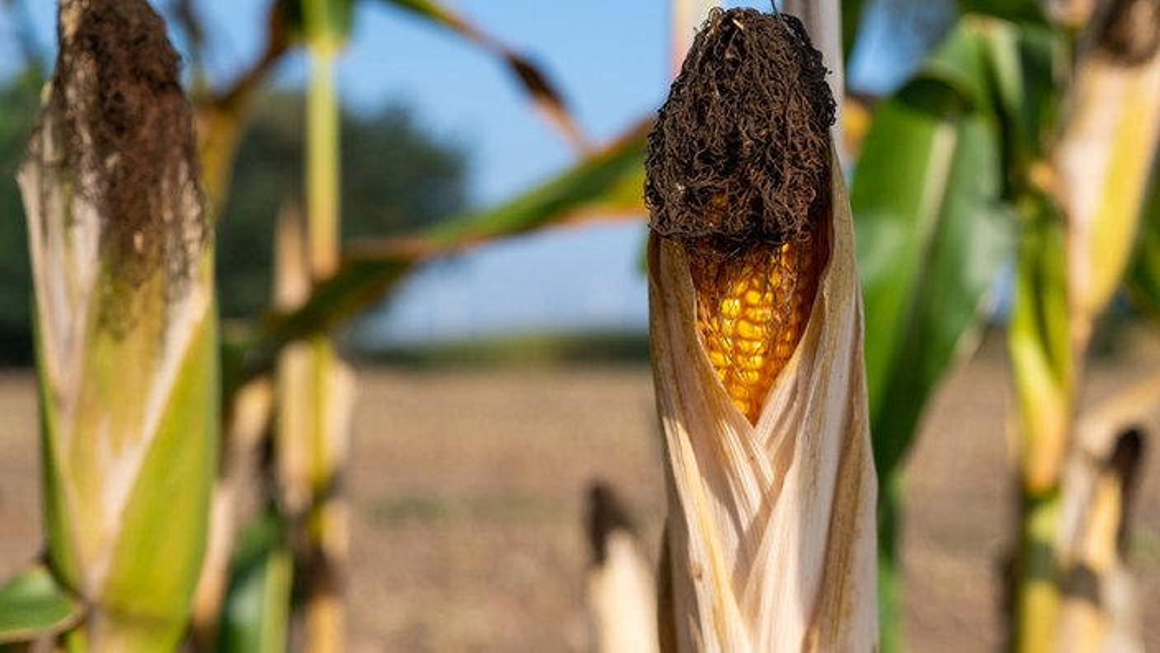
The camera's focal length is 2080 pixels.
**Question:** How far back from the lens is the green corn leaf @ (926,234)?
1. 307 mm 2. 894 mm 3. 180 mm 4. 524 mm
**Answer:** 2. 894 mm

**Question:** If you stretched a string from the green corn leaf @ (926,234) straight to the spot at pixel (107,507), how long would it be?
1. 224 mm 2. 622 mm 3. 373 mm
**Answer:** 3. 373 mm

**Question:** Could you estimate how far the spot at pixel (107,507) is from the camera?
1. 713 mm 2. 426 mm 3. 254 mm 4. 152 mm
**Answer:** 1. 713 mm

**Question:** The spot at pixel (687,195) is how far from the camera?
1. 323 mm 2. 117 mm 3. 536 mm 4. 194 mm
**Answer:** 3. 536 mm

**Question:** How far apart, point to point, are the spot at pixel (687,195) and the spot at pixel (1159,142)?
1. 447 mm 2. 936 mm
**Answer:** 1. 447 mm

